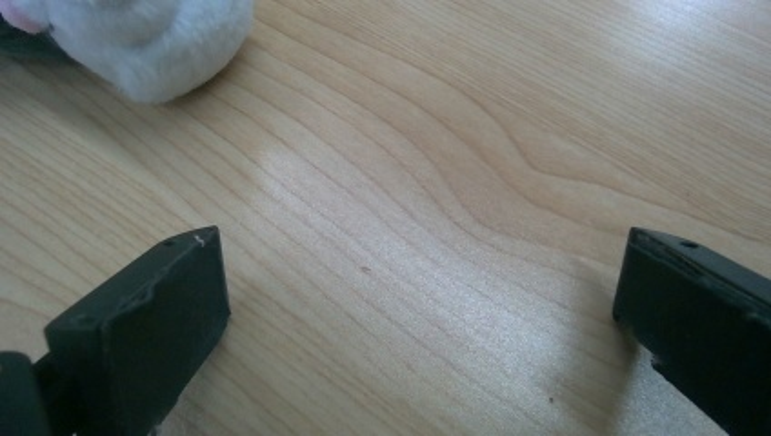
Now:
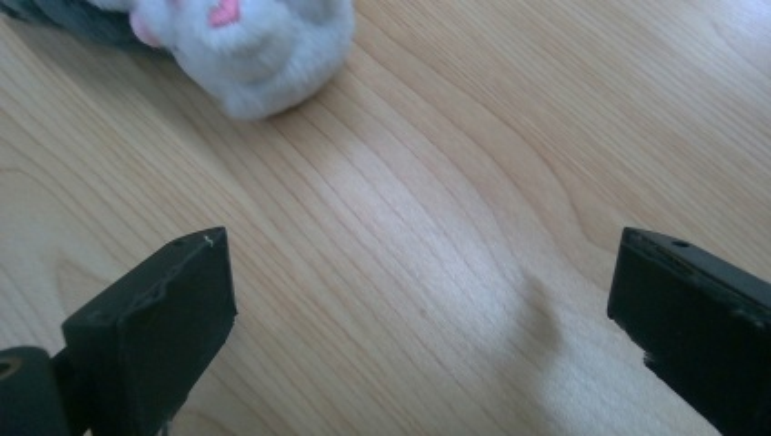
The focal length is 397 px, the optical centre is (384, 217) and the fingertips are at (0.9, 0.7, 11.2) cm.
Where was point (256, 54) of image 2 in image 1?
[130, 5]
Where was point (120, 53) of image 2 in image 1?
[14, 67]
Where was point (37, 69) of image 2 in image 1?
out of view
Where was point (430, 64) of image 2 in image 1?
[344, 32]
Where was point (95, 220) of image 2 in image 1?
out of view
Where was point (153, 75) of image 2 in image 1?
[52, 82]
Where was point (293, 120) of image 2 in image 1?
[206, 103]
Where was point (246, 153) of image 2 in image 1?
[156, 141]
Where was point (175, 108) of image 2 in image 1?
[77, 109]
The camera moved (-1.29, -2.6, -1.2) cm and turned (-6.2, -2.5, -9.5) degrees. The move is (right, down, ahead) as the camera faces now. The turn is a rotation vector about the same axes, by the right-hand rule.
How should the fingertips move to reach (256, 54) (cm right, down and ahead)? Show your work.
Match in image 1: (130, 5)
Lens distortion: small
Corrected for the turn = (130, 5) rotated by (6.2, 2.5, 9.5) degrees = (180, -88)
Disparity in y = -88 − 54 = -142 px
Pixels from centre = -88 − 217 = -305 px
Depth = (focal length × move down − pixels from centre × move ahead) ÷ disparity = (397 × (-2.6) − (-305) × (-1.2)) ÷ (-142) = (-1032.2 − 366) ÷ (-142) = -1398.2 ÷ (-142) = 9.8 cm
Right of the camera = (x − centre x) × depth ÷ focal length = (256 − 384) × 9.8 ÷ 397 = -3.2 cm
Down from the camera = (y − centre y) × depth ÷ focal length = (54 − 217) × 9.8 ÷ 397 = -4.0 cm
From the fingertips = (right, down, depth) − fingertips = (-3.2, -4.0, 9.8) − (0.9, 0.7, 11.2) = (-4.1, -4.7, -1.4) cm
Between the fingers? no
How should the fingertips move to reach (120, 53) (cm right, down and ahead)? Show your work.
Match in image 1: (14, 67)
Lens distortion: small
Corrected for the turn = (14, 67) rotated by (6.2, 2.5, 9.5) degrees = (59, -37)
Disparity in y = -37 − 53 = -90 px
Pixels from centre = -37 − 217 = -254 px
Depth = (focal length × move down − pixels from centre × move ahead) ÷ disparity = (397 × (-2.6) − (-254) × (-1.2)) ÷ (-90) = (-1032.2 − 304.8) ÷ (-90) = -1337 ÷ (-90) = 14.9 cm
Right of the camera = (x − centre x) × depth ÷ focal length = (120 − 384) × 14.9 ÷ 397 = -9.9 cm
Down from the camera = (y − centre y) × depth ÷ focal length = (53 − 217) × 14.9 ÷ 397 = -6.2 cm
From the fingertips = (right, down, depth) − fingertips = (-9.9, -6.2, 14.9) − (0.9, 0.7, 11.2) = (-10.8, -6.9, 3.7) cm
Between the fingers? no
